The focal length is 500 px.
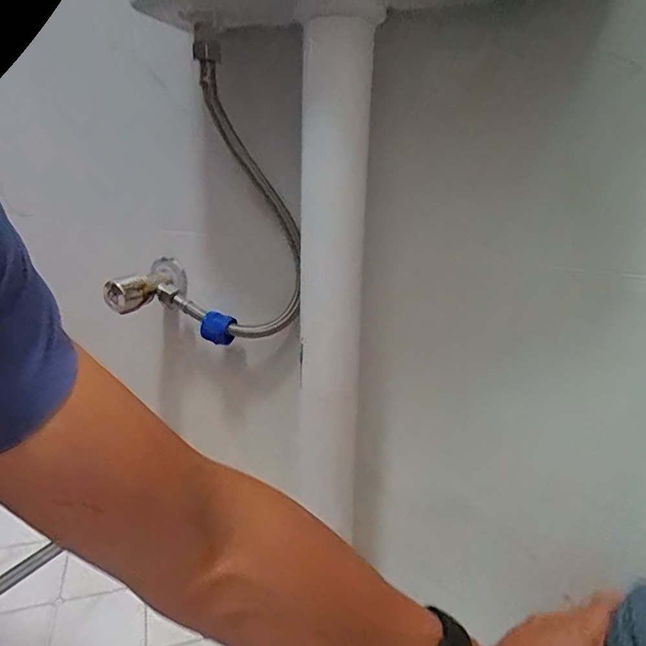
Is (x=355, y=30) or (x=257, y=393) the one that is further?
(x=257, y=393)

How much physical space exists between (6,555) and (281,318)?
0.463m

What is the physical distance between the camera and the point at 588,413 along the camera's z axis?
425 mm

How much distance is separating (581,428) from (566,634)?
157 mm

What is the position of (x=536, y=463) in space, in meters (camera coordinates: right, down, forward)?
(0.195, 0.129, 0.460)

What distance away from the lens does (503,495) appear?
0.473m

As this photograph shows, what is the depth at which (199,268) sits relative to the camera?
526mm

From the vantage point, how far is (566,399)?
43.6cm

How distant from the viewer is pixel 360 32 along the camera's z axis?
0.335m

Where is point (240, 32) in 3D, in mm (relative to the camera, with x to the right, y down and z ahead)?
(-66, -234, 404)

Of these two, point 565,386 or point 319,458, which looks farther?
point 319,458

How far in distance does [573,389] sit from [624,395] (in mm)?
39

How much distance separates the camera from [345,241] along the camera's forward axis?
383 millimetres

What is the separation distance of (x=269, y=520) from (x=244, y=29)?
365 mm

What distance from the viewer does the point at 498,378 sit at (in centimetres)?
47.6

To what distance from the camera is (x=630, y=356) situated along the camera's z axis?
37.4cm

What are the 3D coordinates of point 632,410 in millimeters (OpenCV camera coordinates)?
(243, 69, 395)

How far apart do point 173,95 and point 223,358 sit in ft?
0.872

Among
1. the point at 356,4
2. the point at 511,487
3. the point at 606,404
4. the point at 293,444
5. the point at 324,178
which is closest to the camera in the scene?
the point at 356,4

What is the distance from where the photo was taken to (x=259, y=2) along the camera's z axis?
369 millimetres

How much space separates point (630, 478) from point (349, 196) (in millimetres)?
320

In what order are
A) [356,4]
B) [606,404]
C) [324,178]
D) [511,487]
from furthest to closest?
[511,487], [606,404], [324,178], [356,4]

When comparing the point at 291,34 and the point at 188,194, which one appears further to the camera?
the point at 188,194
